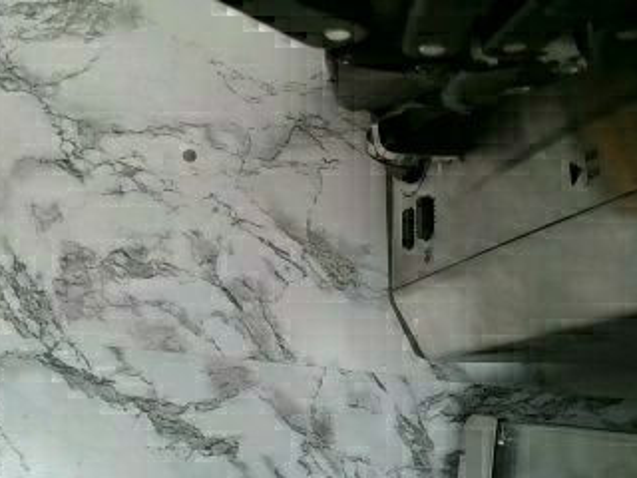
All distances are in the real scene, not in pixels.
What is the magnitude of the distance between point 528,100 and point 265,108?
14.6cm

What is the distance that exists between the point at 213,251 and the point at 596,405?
18.8cm

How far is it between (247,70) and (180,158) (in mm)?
55

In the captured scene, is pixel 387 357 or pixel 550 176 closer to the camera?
pixel 550 176

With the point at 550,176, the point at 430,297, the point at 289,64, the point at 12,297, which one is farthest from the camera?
the point at 289,64

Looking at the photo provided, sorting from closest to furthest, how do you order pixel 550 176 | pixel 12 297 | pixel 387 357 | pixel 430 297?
pixel 550 176
pixel 430 297
pixel 12 297
pixel 387 357

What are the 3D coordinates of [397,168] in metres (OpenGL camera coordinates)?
(0.030, 0.027, -0.239)

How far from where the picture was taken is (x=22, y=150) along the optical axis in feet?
0.84

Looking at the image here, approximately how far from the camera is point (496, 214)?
0.584 feet

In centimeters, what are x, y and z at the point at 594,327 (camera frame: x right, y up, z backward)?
(7.1, -2.3, -16.2)

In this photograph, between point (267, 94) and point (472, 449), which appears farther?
point (267, 94)

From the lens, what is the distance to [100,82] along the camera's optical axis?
270mm

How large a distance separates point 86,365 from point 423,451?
0.14 meters

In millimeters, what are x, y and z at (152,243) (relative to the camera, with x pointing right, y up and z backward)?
(-71, -2, -260)

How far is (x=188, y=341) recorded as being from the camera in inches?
9.98

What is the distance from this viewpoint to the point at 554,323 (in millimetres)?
167

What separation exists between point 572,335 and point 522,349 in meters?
0.04

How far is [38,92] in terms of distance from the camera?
0.26 meters

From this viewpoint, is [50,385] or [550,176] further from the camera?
[50,385]

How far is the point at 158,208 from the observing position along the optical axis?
0.26 meters

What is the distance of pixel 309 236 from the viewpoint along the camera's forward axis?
27.6cm

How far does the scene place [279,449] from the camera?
0.25 meters
